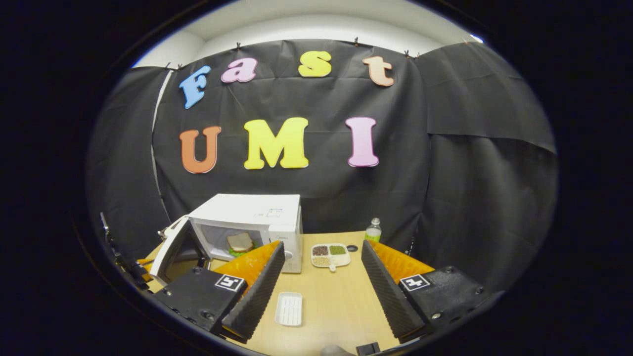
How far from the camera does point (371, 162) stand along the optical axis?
81.1cm

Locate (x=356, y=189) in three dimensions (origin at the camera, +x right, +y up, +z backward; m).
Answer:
(0.212, -0.046, -0.846)

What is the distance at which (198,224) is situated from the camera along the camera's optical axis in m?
0.432

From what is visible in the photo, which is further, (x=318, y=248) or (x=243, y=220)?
(x=318, y=248)

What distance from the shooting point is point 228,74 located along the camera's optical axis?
23.57 inches

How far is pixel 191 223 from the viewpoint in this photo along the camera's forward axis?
40.6cm

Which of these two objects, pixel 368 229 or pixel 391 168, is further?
pixel 391 168

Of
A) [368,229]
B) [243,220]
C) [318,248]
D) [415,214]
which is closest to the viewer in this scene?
[243,220]

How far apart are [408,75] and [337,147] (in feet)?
2.573

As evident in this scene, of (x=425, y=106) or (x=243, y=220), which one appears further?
(x=425, y=106)

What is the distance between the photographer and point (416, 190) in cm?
85.0

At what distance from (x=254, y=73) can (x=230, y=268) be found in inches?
38.30

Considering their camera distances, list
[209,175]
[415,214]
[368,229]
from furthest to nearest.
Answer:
1. [415,214]
2. [209,175]
3. [368,229]

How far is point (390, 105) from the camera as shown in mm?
728

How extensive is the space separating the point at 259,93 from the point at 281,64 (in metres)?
0.260

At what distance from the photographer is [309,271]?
0.497m

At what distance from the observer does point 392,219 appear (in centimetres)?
89.3

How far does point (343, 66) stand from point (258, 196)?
945mm

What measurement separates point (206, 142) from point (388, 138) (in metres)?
1.040

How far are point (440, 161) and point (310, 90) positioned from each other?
869 mm

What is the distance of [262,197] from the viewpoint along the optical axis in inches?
26.13

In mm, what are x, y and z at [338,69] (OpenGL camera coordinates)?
(118, 730, -687)

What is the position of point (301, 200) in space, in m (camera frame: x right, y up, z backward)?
(-0.087, -0.116, -0.847)
